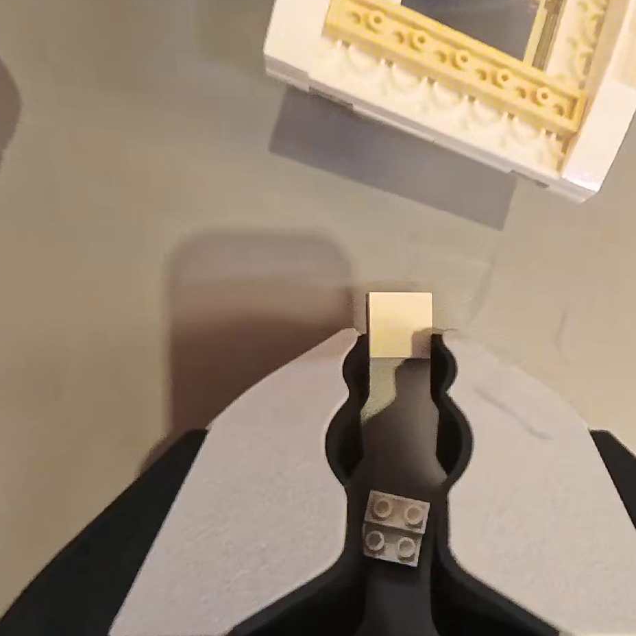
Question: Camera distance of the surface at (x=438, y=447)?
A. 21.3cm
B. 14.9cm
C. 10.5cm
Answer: C. 10.5cm

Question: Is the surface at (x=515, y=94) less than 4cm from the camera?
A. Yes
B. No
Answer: B. No

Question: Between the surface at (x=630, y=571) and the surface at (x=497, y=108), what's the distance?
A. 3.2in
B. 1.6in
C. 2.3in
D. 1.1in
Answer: A. 3.2in

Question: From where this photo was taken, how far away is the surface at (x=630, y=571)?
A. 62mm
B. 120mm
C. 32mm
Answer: A. 62mm

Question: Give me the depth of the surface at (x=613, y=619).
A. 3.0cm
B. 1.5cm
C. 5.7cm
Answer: C. 5.7cm

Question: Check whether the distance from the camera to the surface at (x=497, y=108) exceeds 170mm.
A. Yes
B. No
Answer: B. No

